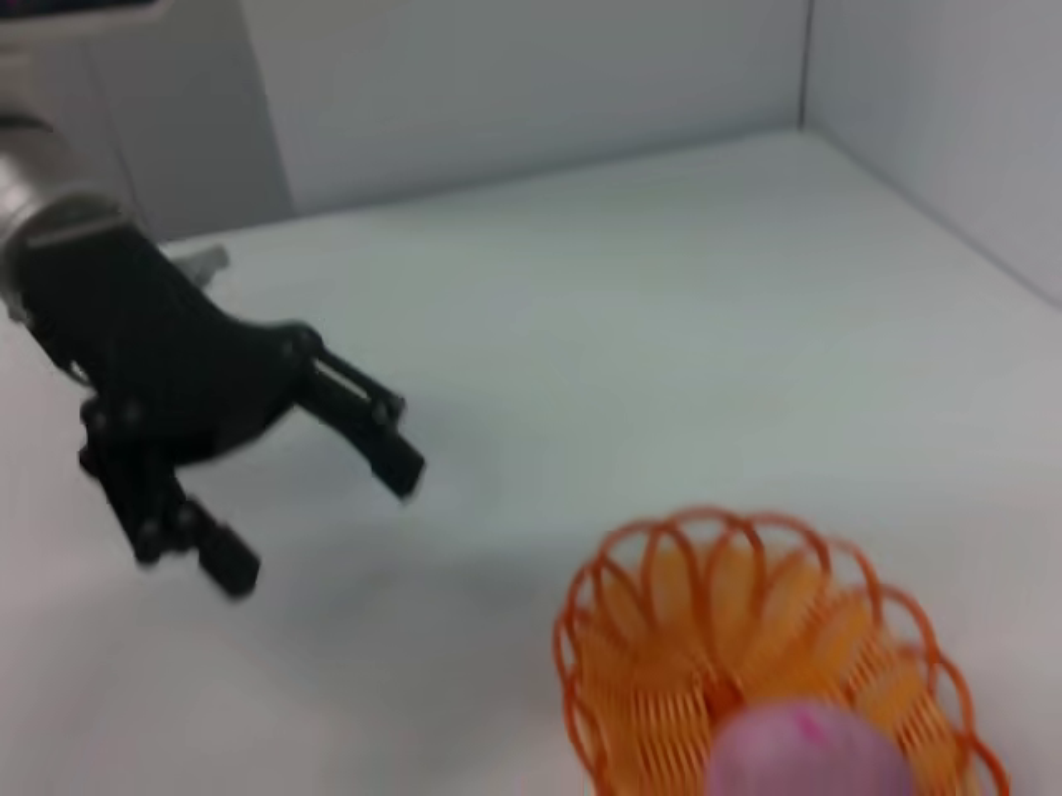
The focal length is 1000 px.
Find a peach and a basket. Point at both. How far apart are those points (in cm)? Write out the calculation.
Peach: pixel (805, 748), depth ~ 28.3 cm
Basket: pixel (662, 665), depth ~ 37.4 cm
Gap across the image ~ 2.9 cm
Depth gap = 37.4 - 28.3 = 9.1 cm
Distance = sqrt(gap across the image**2 + depth gap**2) = sqrt(2.9**2 + 9.1**2) = 9.6 cm
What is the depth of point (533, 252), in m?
0.666
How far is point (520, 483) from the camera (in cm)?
47.9
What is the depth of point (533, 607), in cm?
41.5
